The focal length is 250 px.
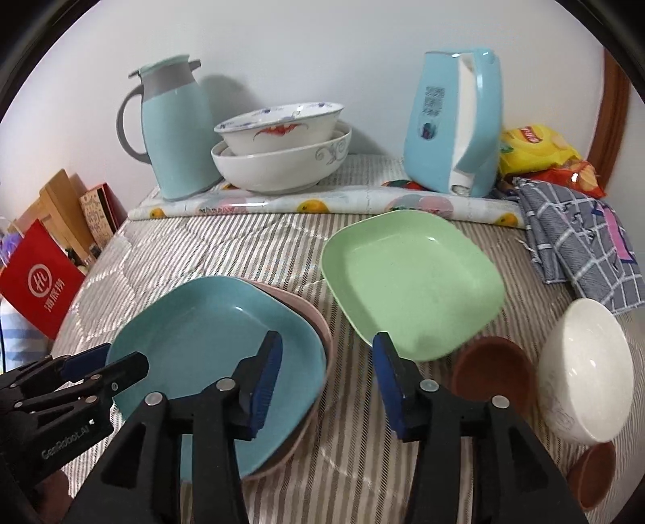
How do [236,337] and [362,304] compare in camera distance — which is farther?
[362,304]

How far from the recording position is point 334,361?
179mm

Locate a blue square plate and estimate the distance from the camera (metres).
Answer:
(218, 347), 0.178 metres

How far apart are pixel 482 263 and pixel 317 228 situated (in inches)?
7.00

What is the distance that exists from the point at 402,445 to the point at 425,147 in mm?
323

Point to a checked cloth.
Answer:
[581,242]

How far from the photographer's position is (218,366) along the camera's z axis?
0.551ft

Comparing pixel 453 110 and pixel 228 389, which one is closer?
pixel 228 389

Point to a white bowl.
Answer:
(584, 366)

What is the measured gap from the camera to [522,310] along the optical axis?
189 mm

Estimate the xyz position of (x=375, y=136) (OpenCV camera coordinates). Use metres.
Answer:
(0.086, -0.247, 0.390)

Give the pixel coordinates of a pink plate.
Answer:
(310, 318)

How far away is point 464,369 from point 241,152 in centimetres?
31.8

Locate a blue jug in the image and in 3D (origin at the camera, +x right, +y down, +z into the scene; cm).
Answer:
(177, 129), at (-22.4, -21.6, 27.3)

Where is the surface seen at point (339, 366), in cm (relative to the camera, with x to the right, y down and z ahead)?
(0.9, 6.8, 17.7)

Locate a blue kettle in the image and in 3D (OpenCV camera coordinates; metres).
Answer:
[455,124], at (0.151, -0.177, 0.225)

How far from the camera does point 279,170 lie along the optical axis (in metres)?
0.256

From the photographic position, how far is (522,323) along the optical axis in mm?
181

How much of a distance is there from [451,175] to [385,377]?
27.7 cm

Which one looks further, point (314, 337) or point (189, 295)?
point (189, 295)

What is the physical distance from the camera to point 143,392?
14.6cm

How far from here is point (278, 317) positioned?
18.3cm

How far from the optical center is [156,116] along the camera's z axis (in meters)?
0.244
